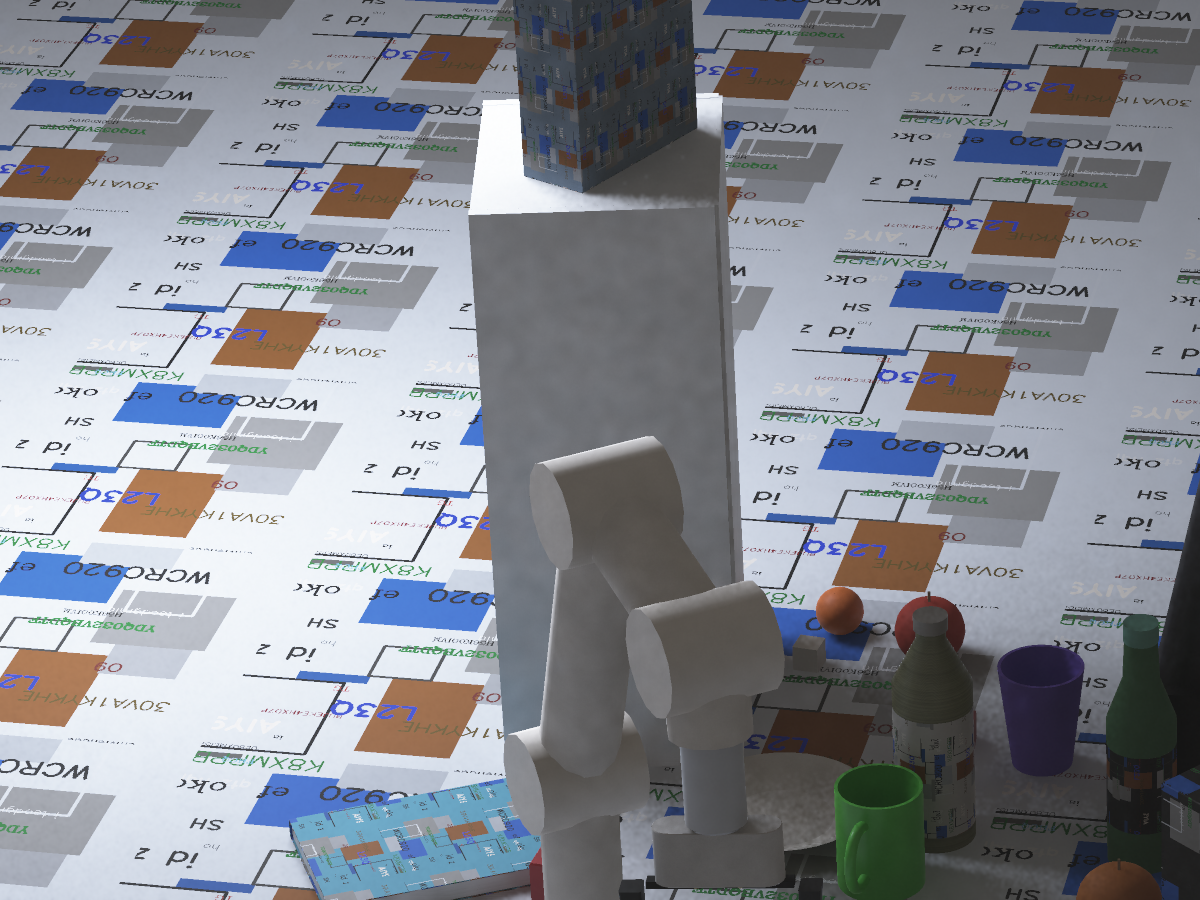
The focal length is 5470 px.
1. Depth of the block seen at (x=809, y=653) from the viewer? Report lengths in cm. A rough figure will do. Number only.
501
2. When you look at this picture and think about how far things are from the camera, which would you say is nearer, the book seen at (x=418, y=846) or the surface at (x=894, y=367)?
book seen at (x=418, y=846)
3. What's the camera's distance to the ball seen at (x=839, y=610)? Report lengths in cm. A rough figure will do. Number only.
505
4. Please report the distance between the lens and the mug seen at (x=880, y=832). Report lengths in cm. A rough figure will do. Number only.
463
5. Checking: how far is the surface at (x=696, y=128) from my camera right now? Report lengths in cm. A rough figure will do. Number only.
478
6. How far apart, point to point, are the block seen at (x=809, y=653) and the surface at (x=696, y=128)? Report lengths in cm. A rough figure will do. Number only.
54
